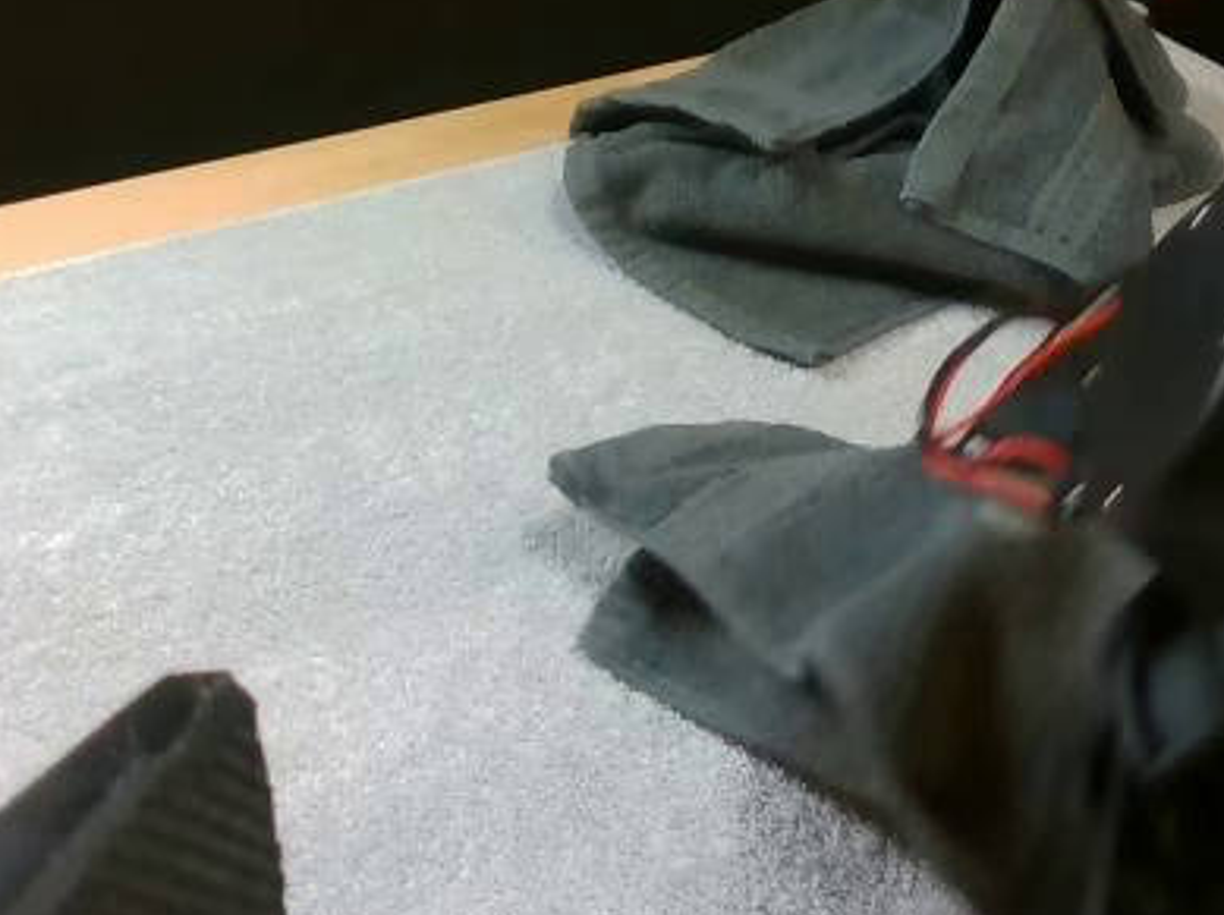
Based on the photo, the length of the towel near (967, 130) is estimated at 0.234 m.
